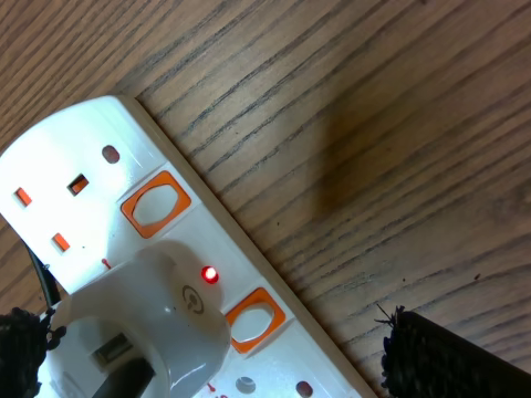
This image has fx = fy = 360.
Determine how far the end effector tips are from the small red light seen at 209,275. [inches] Just the number.
1.3

